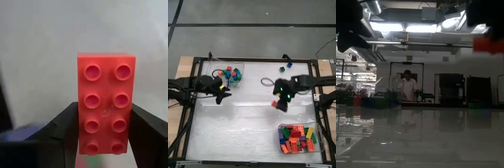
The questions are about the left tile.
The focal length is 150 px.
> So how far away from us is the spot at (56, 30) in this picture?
0.291 m
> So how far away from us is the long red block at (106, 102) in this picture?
0.085 m
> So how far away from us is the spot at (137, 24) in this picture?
0.222 m
